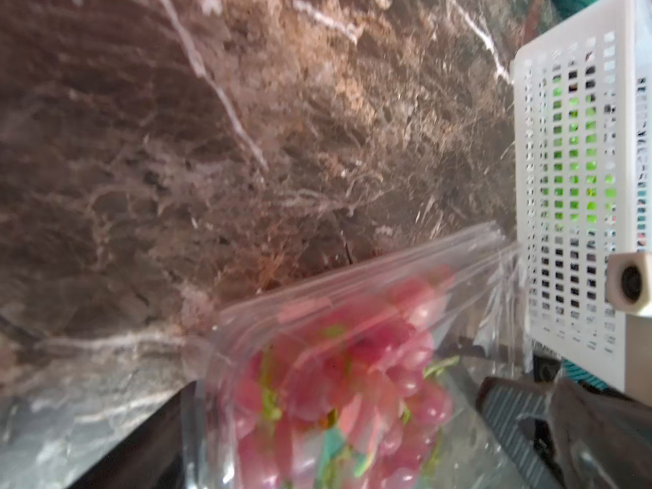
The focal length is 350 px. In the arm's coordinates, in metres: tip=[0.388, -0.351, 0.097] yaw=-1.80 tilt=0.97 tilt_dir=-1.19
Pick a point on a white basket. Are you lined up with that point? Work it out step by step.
White basket: pixel (586, 72)
Where the gripper would land if lowered vertically: (238, 335)
Gap right in the picture ≈ 0.258 m
Gap up in the picture ≈ 0.156 m
Picture right, in the arm's axes = (cos(yaw), sin(yaw)) = (cos(-1.80), sin(-1.80)) = (-0.227, -0.974)
Picture up, in the arm's axes = (-sin(yaw), cos(yaw)) = (0.974, -0.227)
Move = gap right * picture right + gap up * picture up = 0.258 * (-0.227, -0.974) + 0.156 * (0.974, -0.227) = (0.093, -0.287) m
New position = tip + move = (0.388, -0.351) + (0.093, -0.287) = (0.481, -0.638) m
Length of the move = sqrt(0.093^2 + (-0.287)^2) = 0.302 m
Lined up (within 0.02 m)? 0.302 >= 0.02, so no
